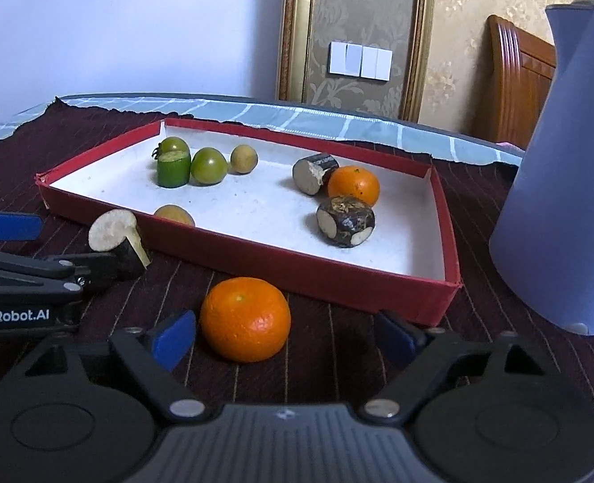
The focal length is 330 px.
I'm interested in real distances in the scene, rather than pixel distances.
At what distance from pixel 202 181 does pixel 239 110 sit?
0.31 metres

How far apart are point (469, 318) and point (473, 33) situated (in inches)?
40.04

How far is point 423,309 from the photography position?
17.2cm

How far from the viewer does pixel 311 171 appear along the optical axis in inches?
10.90

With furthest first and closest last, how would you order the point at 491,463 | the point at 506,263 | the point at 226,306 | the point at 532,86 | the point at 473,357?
the point at 532,86, the point at 506,263, the point at 226,306, the point at 473,357, the point at 491,463

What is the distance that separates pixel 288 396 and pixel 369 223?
0.13 metres

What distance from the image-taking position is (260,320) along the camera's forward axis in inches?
5.68

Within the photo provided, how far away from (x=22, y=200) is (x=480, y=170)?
565mm

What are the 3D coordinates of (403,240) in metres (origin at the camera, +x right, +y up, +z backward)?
(0.083, 0.000, -0.250)

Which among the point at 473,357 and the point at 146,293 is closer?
the point at 473,357

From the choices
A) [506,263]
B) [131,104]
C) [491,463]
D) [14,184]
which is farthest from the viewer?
[131,104]

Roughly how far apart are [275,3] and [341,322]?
36.66 inches

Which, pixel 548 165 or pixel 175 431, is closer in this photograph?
pixel 175 431

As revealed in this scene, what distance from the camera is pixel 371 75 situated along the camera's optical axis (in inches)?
32.11

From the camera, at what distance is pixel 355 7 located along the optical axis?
714 millimetres

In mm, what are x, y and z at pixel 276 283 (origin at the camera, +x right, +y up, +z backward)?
(-12, -24, -192)

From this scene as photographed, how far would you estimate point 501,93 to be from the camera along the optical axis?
0.78 meters

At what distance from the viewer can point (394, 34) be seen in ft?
2.48

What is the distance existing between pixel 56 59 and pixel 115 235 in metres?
1.11

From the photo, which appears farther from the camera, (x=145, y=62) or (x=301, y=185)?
(x=145, y=62)

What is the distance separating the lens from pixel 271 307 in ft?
0.49

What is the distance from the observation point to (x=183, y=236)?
187 mm

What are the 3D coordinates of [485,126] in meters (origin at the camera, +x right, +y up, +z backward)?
(0.594, 0.354, -0.876)
